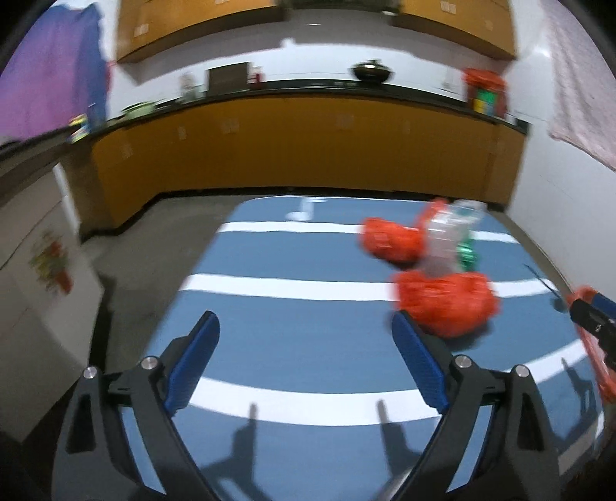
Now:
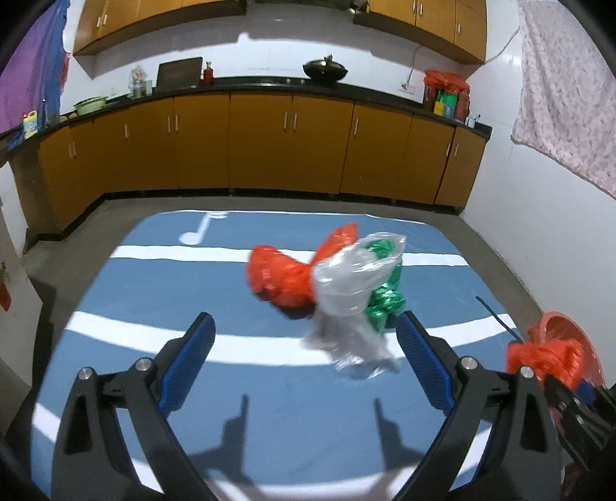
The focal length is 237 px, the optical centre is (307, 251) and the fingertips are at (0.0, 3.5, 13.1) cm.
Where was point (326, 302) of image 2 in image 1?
[437, 246]
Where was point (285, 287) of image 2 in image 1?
[399, 246]
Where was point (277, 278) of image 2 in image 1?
[393, 240]
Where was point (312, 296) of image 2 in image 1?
[419, 251]
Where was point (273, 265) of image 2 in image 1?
[387, 231]
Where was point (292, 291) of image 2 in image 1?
[404, 248]
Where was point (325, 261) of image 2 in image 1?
[434, 220]
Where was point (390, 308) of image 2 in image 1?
[469, 261]
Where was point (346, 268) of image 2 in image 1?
[449, 221]
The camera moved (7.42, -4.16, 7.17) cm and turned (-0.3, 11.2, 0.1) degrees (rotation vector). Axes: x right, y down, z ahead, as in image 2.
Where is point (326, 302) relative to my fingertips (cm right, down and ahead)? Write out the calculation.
In image 1: (437, 246)
Lens distortion: large, but it mostly cancels out here
With the camera's turn undone = (437, 246) rotated by (0.3, -11.2, -0.1) degrees = (382, 245)
Parallax in y = 245 − 302 = -57 px
Pixels from centre = 245 − 251 = -6 px
Depth = (focal length × move down − pixels from centre × move ahead) / parallax = (237 × (-4.16) − (-6) × 7.17) / (-57) = (-985.92 − (-43.02)) / (-57) = -942.9 / (-57) = 16.5 cm
Right of the camera = (x − centre x) × depth / focal length = (326 − 307) × 16.5 / 237 = 1.3 cm
Down from the camera = (y − centre y) × depth / focal length = (302 − 251) × 16.5 / 237 = 3.6 cm
Offset = (right, down, depth) − fingertips = (1.3, 3.6, 16.5) − (0.0, 3.5, 13.1) = (1.3, 0.1, 3.4) cm
Between the fingers? no
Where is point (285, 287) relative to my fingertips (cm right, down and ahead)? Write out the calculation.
In image 1: (399, 246)
Lens distortion: too large to triangulate
Depth by eye ≈ 20.6 cm
Right of the camera = (x − centre x) × depth / focal length = (285 − 307) × 20.6 / 237 = -1.9 cm
Down from the camera = (y − centre y) × depth / focal length = (287 − 251) × 20.6 / 237 = 3.1 cm
Offset = (right, down, depth) − fingertips = (-1.9, 3.1, 20.6) − (0.0, 3.5, 13.1) = (-1.9, -0.4, 7.5) cm
Between the fingers? no
